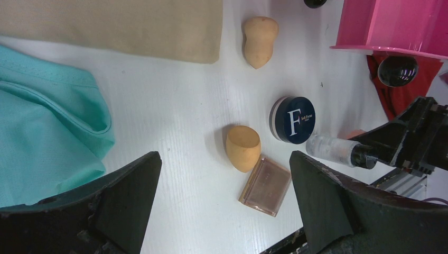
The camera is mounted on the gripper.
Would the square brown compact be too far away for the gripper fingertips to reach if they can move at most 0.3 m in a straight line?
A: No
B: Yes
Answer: A
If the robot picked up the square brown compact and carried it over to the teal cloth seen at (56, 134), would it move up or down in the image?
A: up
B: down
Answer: A
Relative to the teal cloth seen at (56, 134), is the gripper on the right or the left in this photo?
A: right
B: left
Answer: A
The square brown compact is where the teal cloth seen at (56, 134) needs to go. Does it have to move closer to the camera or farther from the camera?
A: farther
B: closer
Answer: A
